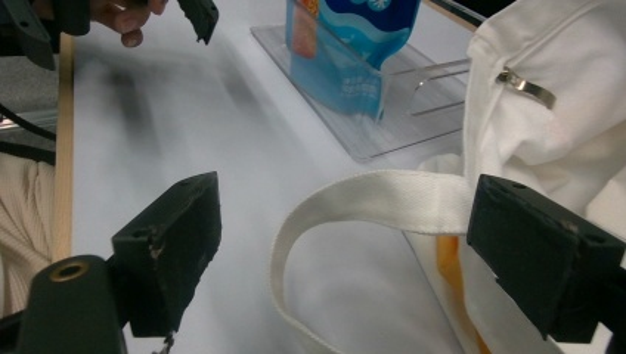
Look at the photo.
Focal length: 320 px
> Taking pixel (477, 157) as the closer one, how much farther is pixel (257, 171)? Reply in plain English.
8.9cm behind.
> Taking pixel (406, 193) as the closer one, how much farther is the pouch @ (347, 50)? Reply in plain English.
12.2cm behind.
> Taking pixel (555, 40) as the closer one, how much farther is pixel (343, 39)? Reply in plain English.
6.3cm behind.
